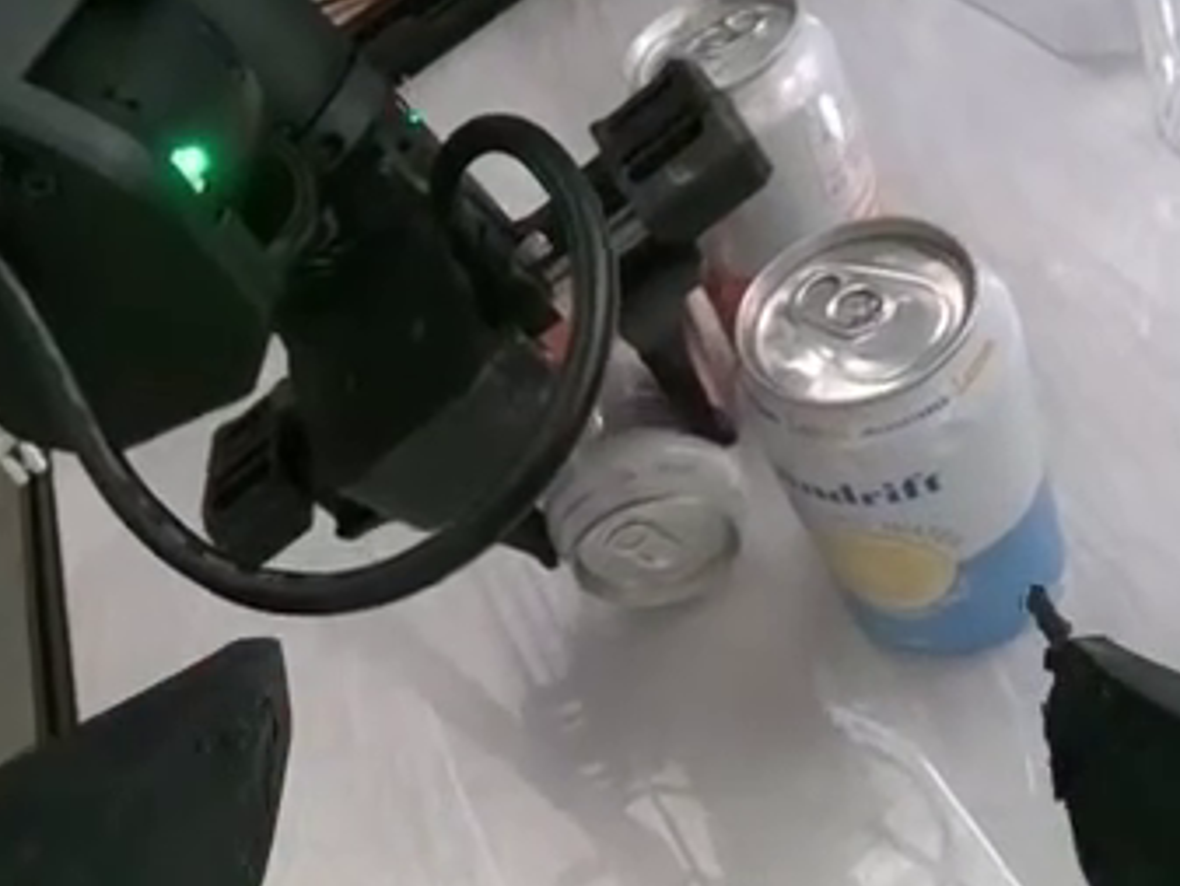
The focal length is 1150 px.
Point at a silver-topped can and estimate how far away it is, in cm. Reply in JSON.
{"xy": [884, 358], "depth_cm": 24.5}
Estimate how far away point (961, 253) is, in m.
0.25
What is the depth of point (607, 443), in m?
0.33
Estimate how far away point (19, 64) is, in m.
0.18
